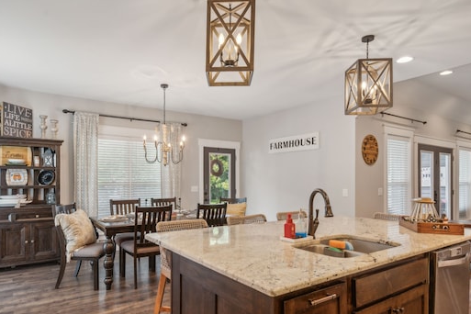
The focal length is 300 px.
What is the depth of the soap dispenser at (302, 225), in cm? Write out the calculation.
Opposite edges: (301, 209), (301, 237)
Actual span: about 21.8 cm
Span in pixels = 237 - 209 = 28 px
Depth = focal length * actual span / span in pixels = 300 * 21.8 / 28 = 233.6 cm
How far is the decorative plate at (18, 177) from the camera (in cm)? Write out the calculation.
Opposite edges: (5, 177), (28, 177)
Actual span: about 33.9 cm
Span in pixels = 28 - 5 = 23 px
Depth = focal length * actual span / span in pixels = 300 * 33.9 / 23 = 442.2 cm
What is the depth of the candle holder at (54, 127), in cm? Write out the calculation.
Opposite edges: (54, 118), (54, 139)
Actual span: about 32.6 cm
Span in pixels = 139 - 118 = 21 px
Depth = focal length * actual span / span in pixels = 300 * 32.6 / 21 = 465.7 cm
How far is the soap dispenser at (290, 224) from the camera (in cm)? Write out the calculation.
Opposite edges: (289, 213), (289, 238)
Actual span: about 16.4 cm
Span in pixels = 238 - 213 = 25 px
Depth = focal length * actual span / span in pixels = 300 * 16.4 / 25 = 196.8 cm
